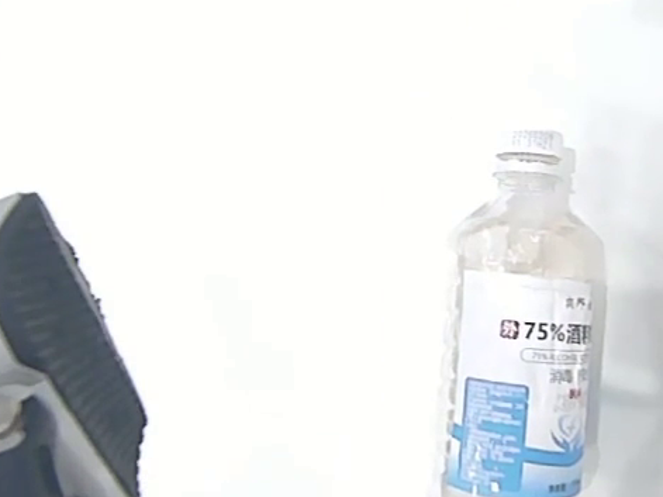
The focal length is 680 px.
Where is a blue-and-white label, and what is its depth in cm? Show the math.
Position in the image: (522, 369)
Edge pixels: (456, 382), (589, 394)
Span in the image = sqrt((589 - 456)**2 + (394 - 382)**2) = 134 px
Real span ~ 5.5 cm
Depth = focal length * real span / span in the image = 680 * 5.5 / 134 = 27.9 cm
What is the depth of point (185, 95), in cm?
37.7
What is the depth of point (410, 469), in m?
0.34
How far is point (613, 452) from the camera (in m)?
0.32
